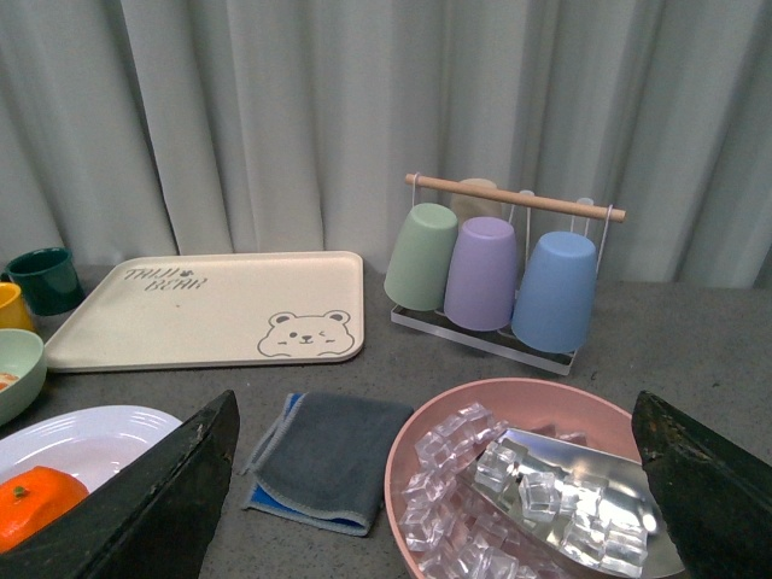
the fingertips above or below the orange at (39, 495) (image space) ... above
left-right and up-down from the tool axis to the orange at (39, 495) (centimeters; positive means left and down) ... [25, 22]
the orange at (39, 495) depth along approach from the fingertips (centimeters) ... 14
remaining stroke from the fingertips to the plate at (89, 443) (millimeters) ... 226
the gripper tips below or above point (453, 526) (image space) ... above
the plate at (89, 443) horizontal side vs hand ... left
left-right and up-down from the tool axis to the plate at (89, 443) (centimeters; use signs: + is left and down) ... [27, 26]
